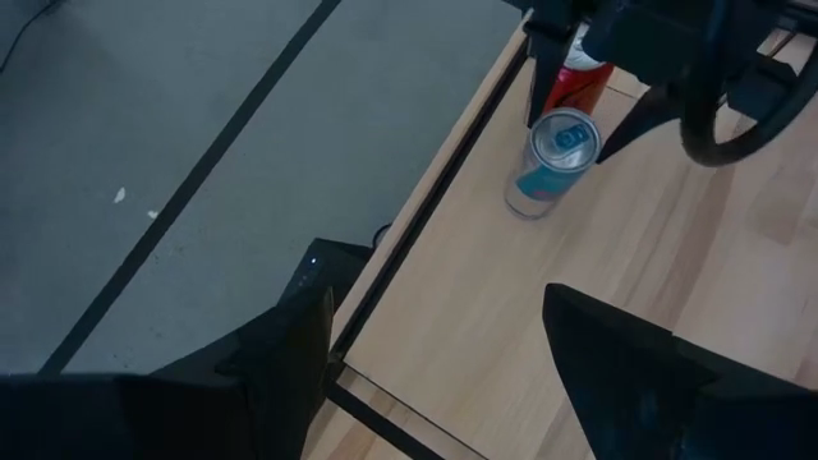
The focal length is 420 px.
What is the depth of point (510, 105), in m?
0.468
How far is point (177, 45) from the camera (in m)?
1.735
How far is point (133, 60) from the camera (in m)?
1.739
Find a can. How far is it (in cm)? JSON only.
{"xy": [564, 145], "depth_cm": 30.3}
